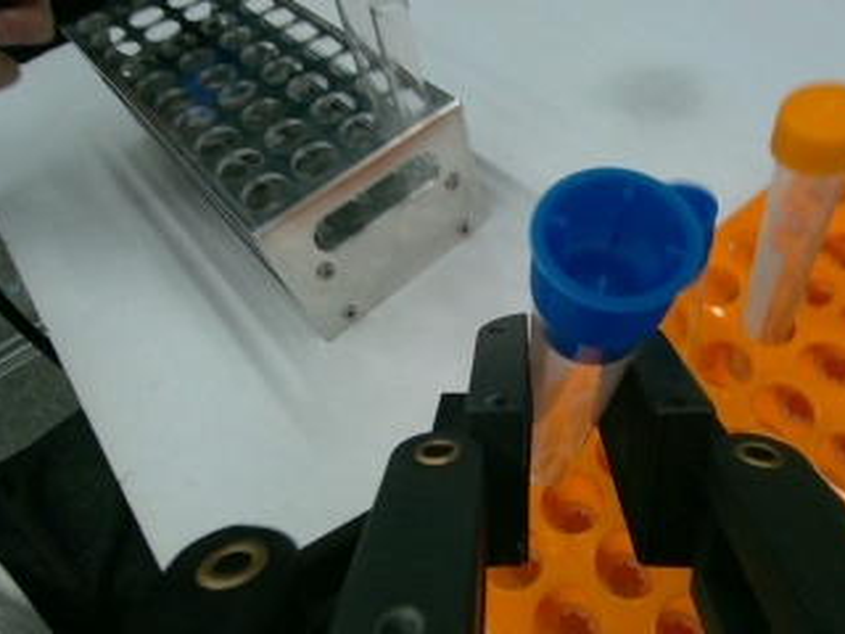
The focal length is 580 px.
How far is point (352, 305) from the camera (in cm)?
26.7
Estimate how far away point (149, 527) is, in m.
0.230
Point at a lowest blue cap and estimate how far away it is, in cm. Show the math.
Pixel: (621, 225)
Opposite edges: (623, 170), (623, 355)
Span in the image = 355 - 170 = 185 px
True span ≈ 2.2 cm
Depth = focal length × true span / span in the image = 580 × 2.2 / 185 = 6.9 cm
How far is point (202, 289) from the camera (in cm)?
30.0
